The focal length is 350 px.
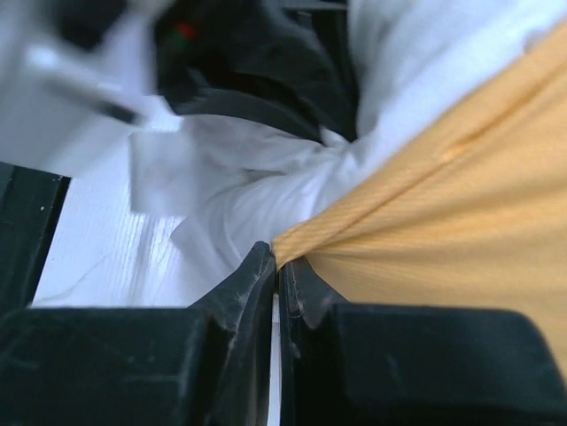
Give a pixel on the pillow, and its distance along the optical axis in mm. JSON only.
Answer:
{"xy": [247, 190], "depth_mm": 174}

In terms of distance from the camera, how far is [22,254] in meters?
0.306

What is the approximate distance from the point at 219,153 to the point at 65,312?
16.1 cm

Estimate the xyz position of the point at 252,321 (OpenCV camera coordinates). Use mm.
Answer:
(-6, 23, 73)

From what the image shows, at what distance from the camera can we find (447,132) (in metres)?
0.120

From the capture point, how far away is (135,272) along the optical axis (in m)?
0.315

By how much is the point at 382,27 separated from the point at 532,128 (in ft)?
0.230

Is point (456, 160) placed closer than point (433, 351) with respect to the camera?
No

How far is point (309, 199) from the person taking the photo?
14.3 cm

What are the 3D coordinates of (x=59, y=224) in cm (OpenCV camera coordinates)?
(-20.4, 1.3, 31.7)

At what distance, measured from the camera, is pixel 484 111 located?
0.120 m

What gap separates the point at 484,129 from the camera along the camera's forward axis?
0.124 m

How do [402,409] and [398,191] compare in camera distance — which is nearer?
[402,409]

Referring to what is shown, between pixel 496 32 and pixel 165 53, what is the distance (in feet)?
0.373

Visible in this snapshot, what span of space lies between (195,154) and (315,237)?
105mm

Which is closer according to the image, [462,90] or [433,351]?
[433,351]

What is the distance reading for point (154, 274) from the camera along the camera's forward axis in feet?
1.040

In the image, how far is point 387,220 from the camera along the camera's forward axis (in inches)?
5.01
